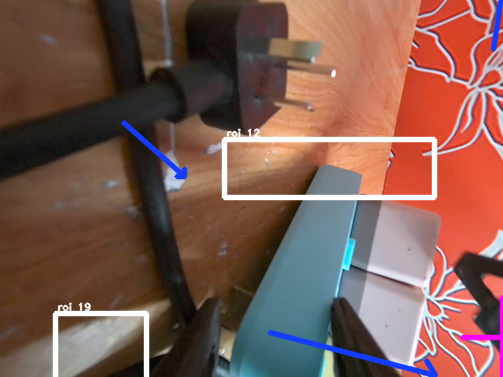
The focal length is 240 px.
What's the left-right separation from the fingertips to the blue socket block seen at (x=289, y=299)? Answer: 0.7 cm to the right
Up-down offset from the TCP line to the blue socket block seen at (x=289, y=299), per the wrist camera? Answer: 0.5 cm up
